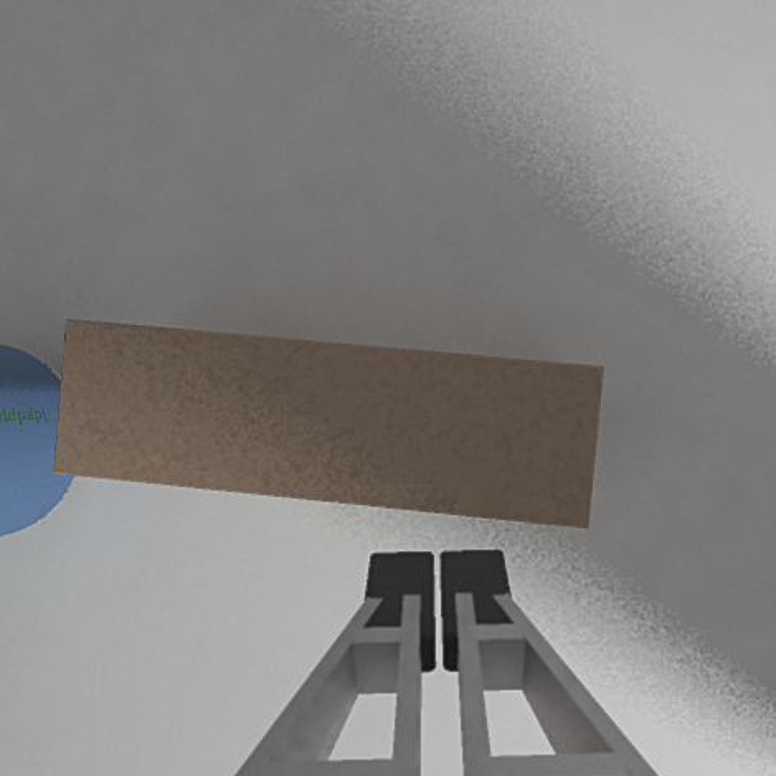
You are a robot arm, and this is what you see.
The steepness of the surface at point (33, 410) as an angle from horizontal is 90°.
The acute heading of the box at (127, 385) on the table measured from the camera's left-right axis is 5°.
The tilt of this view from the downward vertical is 8°.
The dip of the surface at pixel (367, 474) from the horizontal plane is 0°.
